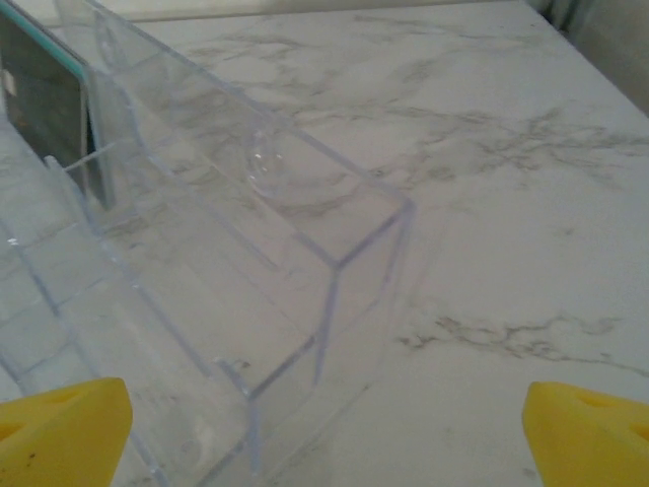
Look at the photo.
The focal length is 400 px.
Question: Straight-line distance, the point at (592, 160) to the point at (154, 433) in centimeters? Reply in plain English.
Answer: Around 27.4 cm, point to point.

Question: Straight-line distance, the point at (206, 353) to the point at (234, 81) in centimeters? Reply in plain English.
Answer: Around 21.8 cm, point to point.

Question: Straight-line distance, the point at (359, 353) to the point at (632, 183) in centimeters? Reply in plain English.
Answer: Around 19.3 cm, point to point.

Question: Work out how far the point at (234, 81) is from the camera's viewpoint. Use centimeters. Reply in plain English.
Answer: It's about 30.1 cm away.

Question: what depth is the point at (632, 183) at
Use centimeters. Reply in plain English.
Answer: Somewhere near 22.8 cm.

